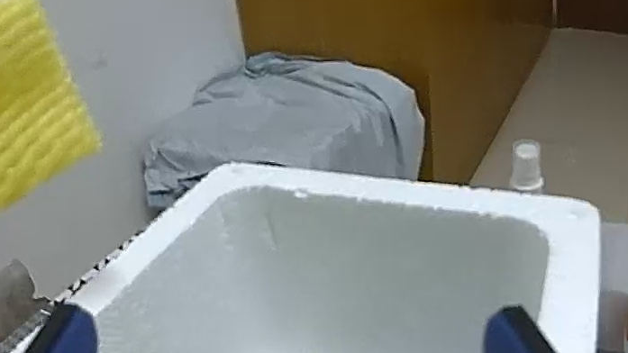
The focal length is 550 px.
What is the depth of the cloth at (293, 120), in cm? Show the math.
True size ≈ 68.2 cm
Edge pixels: (151, 138), (418, 106)
Size in pixels = √((418 - 151)² + (138 - 106)²) = 269 px
Distance from the camera = focal length · true size / size in pixels = 550 · 68.2 / 269 = 139.4 cm
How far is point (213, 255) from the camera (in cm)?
24.9
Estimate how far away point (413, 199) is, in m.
0.224
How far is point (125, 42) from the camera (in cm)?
130.5
